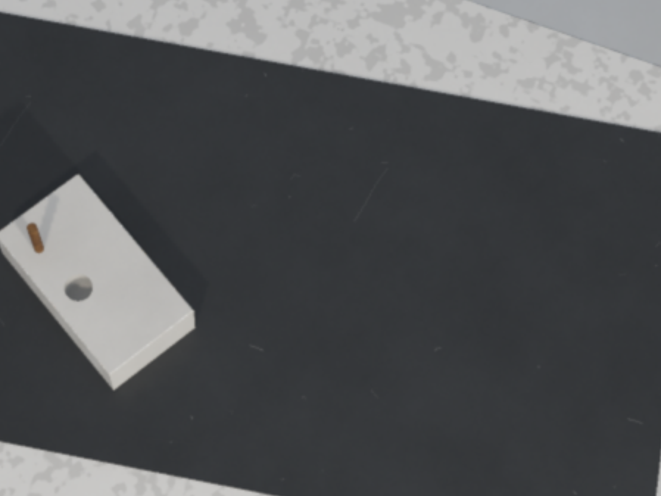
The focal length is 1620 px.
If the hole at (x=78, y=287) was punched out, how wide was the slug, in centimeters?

1.5 cm

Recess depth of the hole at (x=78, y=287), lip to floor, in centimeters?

1.5 cm

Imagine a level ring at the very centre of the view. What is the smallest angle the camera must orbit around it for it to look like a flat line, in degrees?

70°

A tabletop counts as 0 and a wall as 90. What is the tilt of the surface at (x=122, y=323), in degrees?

0°

